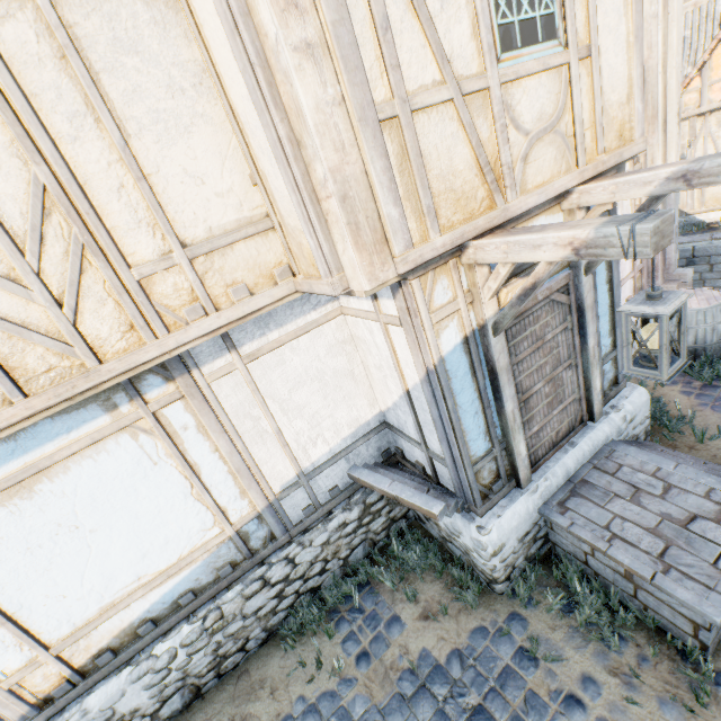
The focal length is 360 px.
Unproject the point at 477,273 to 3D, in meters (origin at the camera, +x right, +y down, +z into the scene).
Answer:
(1.03, -0.77, 3.18)

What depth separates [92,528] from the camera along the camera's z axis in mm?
3635

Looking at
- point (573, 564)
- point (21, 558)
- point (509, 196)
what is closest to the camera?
point (509, 196)

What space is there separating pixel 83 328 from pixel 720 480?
6239 mm

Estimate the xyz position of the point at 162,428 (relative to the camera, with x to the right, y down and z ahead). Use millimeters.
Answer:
(-2043, 704, 3725)

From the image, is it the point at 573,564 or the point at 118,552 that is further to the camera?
the point at 573,564

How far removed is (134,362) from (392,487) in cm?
305

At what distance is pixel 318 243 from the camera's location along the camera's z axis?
8.61ft

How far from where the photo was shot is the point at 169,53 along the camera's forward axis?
270 centimetres

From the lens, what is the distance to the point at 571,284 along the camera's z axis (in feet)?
13.1

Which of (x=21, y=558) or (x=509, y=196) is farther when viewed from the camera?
(x=21, y=558)

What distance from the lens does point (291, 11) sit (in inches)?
79.0

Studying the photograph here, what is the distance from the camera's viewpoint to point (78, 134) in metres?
2.54

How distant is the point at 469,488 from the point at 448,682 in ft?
6.40

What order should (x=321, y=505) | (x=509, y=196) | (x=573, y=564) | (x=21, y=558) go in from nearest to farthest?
1. (x=509, y=196)
2. (x=21, y=558)
3. (x=573, y=564)
4. (x=321, y=505)

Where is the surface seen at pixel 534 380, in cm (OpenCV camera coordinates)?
(196, 22, 405)

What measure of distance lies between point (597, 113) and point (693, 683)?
17.0ft

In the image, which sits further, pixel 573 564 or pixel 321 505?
pixel 321 505

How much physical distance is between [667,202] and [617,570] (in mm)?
7024

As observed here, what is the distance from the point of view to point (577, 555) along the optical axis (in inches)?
160

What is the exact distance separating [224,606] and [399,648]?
212 cm

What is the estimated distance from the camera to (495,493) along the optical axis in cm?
414

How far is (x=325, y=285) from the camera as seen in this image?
2.84 metres
